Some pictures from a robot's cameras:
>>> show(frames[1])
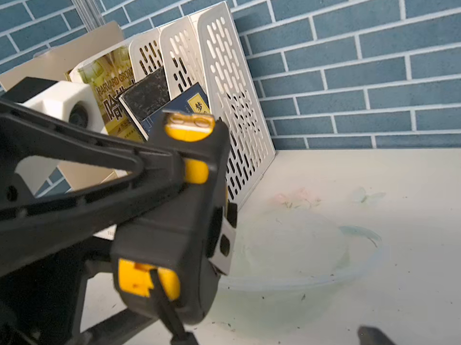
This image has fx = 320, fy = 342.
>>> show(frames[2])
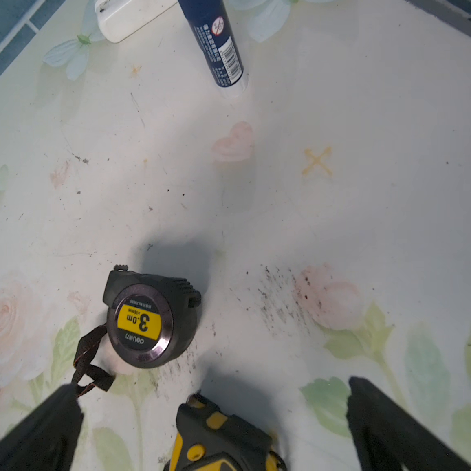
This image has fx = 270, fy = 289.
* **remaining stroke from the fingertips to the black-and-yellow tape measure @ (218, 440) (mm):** 28
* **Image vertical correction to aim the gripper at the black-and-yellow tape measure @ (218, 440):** down
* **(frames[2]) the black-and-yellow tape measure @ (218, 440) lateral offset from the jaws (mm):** 6 right
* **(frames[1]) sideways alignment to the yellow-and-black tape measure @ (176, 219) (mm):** 15 left
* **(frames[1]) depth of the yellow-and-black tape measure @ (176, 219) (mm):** 113
